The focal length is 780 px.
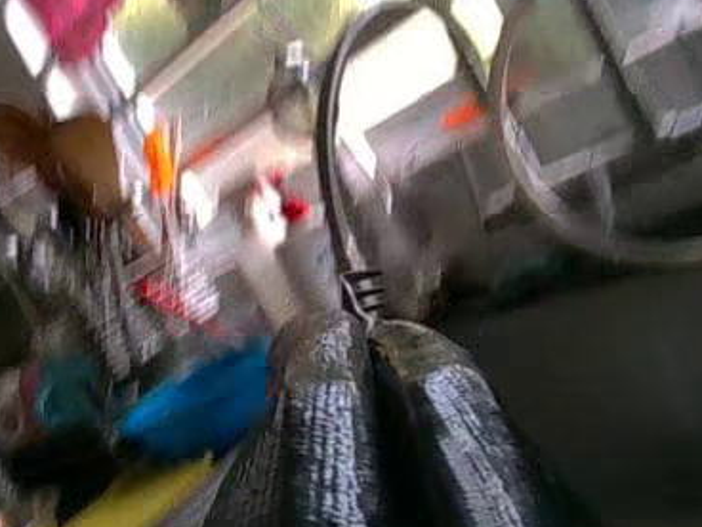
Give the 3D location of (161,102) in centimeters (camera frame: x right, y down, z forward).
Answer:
(-22.3, -18.9, 86.9)

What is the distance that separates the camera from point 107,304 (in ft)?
2.529

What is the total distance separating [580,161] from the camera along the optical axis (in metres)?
0.560

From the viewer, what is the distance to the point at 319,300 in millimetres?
725

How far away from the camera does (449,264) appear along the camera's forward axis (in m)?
0.707

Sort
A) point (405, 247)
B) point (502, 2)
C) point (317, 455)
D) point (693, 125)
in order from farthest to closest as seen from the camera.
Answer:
1. point (405, 247)
2. point (502, 2)
3. point (693, 125)
4. point (317, 455)

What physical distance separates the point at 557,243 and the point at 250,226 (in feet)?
1.072

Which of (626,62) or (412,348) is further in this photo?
(626,62)

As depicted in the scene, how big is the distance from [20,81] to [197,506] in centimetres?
64.5

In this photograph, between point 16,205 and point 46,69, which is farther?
point 46,69

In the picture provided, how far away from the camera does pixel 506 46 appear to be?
22.49 inches

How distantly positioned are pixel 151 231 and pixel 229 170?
0.372 ft

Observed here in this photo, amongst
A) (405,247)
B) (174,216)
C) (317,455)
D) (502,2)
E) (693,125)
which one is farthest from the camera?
(174,216)

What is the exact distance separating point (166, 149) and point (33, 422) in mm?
343

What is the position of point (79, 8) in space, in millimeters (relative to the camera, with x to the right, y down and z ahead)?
(-316, -296, 857)

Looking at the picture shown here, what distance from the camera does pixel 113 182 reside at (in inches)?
30.22

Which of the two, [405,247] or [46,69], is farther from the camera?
[46,69]

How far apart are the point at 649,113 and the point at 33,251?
1.913 feet

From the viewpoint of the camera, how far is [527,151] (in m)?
0.605

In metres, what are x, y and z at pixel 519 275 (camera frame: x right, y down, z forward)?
(0.137, 0.010, 0.623)

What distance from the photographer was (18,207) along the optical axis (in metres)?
0.773

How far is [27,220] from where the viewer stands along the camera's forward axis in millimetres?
768

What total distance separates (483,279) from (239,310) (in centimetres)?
30.7
